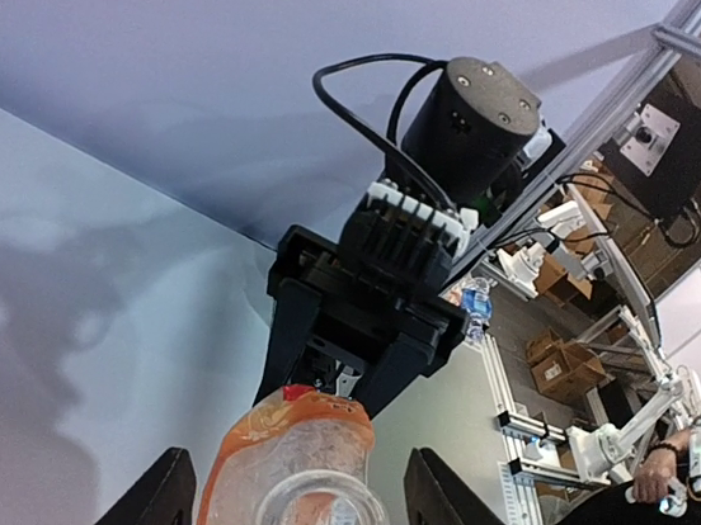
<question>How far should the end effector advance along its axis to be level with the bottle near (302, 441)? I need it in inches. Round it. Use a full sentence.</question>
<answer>In the gripper's forward direction, the gap from the tips to the bottle near (302, 441) measures 1 inch.</answer>
